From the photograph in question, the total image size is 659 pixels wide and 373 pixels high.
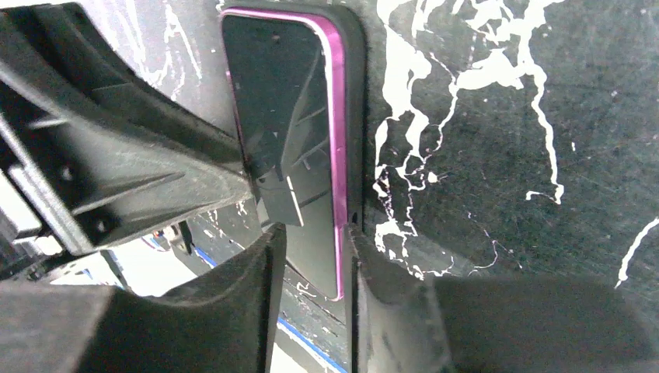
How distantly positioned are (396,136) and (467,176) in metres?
0.031

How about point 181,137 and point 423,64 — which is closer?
point 423,64

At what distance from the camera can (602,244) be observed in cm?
10.6

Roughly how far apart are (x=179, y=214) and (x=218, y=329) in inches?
4.66

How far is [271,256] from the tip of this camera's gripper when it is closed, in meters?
0.028

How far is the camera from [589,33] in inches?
3.33

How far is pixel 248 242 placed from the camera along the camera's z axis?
27.4 centimetres

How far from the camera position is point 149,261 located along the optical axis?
562 mm

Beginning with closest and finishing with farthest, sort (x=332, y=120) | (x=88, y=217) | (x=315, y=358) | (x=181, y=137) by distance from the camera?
(x=332, y=120), (x=88, y=217), (x=181, y=137), (x=315, y=358)

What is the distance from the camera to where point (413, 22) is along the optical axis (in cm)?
11.0

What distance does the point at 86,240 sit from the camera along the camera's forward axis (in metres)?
0.155

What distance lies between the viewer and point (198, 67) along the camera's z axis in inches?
7.88

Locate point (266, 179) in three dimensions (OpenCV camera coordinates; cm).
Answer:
(-3.4, -0.5, 17.9)

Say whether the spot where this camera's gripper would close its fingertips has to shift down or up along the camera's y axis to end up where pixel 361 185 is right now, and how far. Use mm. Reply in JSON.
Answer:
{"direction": "up", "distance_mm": 20}

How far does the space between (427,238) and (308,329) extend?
180 mm

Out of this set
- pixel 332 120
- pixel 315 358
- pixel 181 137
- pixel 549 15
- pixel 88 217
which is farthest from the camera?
pixel 315 358

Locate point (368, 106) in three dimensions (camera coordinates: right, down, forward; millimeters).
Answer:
(16, -34, 137)

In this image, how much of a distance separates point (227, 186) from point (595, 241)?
0.505ft

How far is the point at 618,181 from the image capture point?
9.6 cm

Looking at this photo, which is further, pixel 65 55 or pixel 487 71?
pixel 65 55

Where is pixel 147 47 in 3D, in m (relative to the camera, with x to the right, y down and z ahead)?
(-0.125, -0.097, 0.227)

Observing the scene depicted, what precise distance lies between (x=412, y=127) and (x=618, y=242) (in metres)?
0.075

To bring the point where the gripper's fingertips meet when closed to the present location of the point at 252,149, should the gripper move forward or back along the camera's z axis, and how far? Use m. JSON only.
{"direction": "forward", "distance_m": 0.024}

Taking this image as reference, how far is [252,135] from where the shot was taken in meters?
0.168

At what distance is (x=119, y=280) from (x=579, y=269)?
931 mm

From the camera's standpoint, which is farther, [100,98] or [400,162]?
[100,98]

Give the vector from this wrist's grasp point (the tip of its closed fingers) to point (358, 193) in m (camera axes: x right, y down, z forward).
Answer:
(0.021, -0.016, 0.009)
